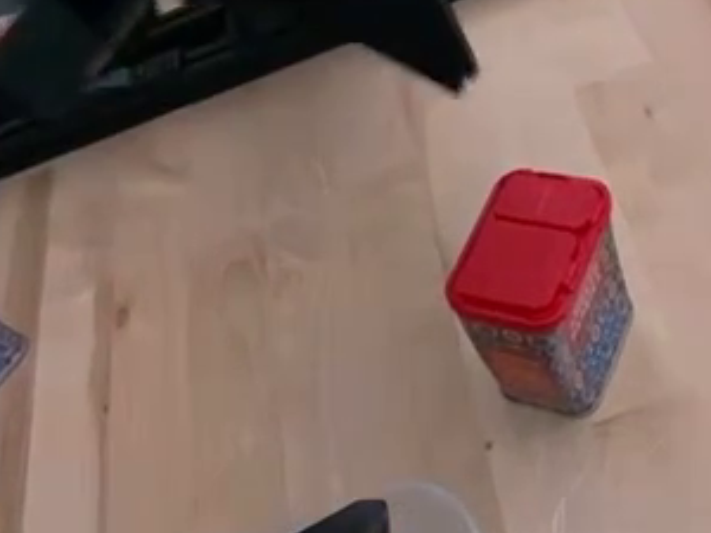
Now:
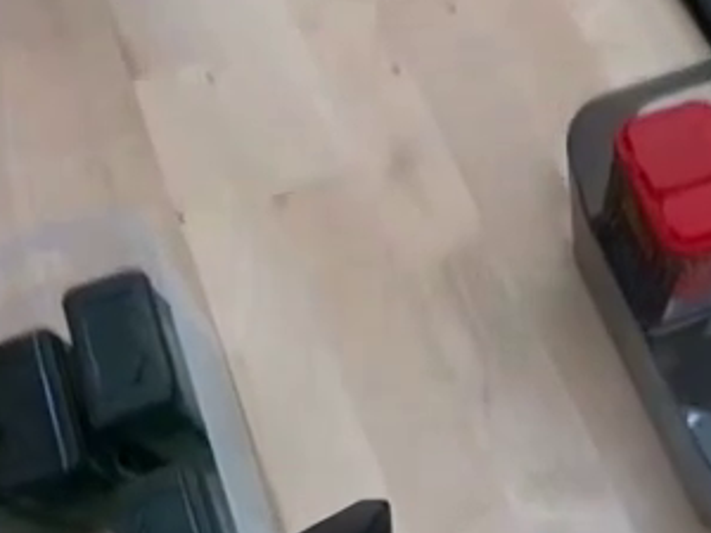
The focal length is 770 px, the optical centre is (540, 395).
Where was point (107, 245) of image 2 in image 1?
[409, 470]
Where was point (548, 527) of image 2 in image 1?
out of view
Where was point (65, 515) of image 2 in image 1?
out of view
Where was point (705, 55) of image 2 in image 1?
out of view
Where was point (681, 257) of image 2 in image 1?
out of view
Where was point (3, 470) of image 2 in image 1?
out of view
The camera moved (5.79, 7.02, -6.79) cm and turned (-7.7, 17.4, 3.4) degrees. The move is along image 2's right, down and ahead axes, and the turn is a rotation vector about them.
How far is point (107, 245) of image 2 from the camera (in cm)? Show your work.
In image 1: (409, 470)
Lens distortion: small
Without the rotation = (409, 470) rotated by (7.7, -17.4, -3.4) degrees = (150, 384)
Shift in y = 384 - 245 = 139 px
Pixels from centre = 384 - 395 = -11 px
Depth = (focal length * move down - pixels from centre * move ahead) / shift = (770 * 7.02 - (-11) * (-6.79)) / 139 = (5405.4 - 74.69) / 139 = 5330.71 / 139 = 38.4 cm
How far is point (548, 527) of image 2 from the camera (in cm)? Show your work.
In image 1: out of view, so can't triangulate
Depth by eye ~ 34.2 cm
